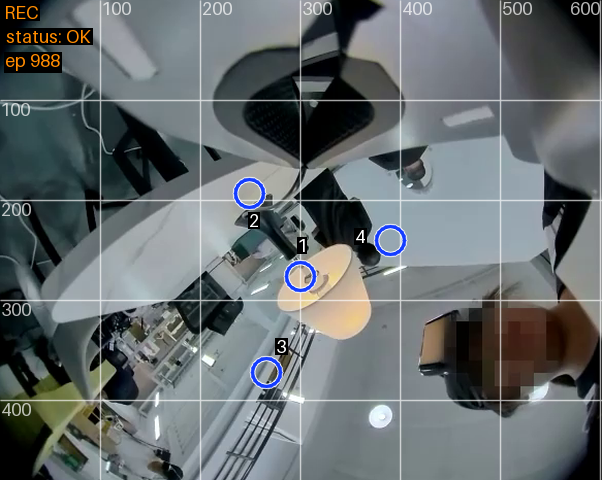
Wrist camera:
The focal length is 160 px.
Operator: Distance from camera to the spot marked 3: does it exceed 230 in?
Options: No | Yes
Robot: No
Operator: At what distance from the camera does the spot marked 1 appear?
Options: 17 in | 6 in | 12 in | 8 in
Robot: 17 in
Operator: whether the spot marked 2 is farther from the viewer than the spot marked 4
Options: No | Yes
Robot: No
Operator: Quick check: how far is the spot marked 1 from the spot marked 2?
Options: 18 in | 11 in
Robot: 11 in
